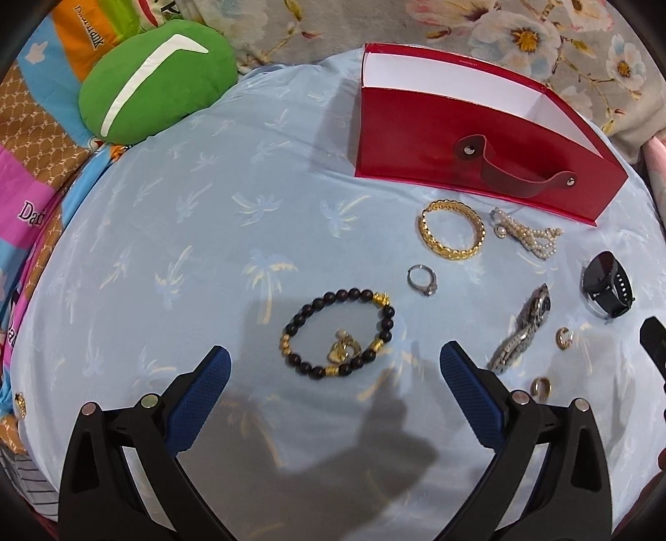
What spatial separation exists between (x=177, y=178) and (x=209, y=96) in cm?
29.8

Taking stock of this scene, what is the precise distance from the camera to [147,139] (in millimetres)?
351

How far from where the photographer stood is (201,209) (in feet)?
0.73

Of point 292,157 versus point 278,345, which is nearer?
point 278,345

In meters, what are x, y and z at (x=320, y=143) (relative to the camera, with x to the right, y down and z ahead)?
(-0.014, -0.145, 0.268)

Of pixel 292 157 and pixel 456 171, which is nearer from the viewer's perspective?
pixel 456 171

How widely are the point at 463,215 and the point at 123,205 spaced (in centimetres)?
39.6

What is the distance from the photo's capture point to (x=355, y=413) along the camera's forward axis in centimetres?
13.0

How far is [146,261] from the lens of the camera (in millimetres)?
195

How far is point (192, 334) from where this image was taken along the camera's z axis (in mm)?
159

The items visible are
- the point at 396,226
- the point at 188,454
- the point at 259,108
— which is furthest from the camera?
the point at 259,108

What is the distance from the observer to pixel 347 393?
137 millimetres

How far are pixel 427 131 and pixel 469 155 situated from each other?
4.5 cm

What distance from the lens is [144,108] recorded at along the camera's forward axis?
314mm

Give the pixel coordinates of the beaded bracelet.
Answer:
(338, 332)

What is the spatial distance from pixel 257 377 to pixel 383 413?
0.08 meters

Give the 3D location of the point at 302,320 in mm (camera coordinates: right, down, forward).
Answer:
(-19, 32, 159)

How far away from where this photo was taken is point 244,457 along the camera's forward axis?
0.382 feet
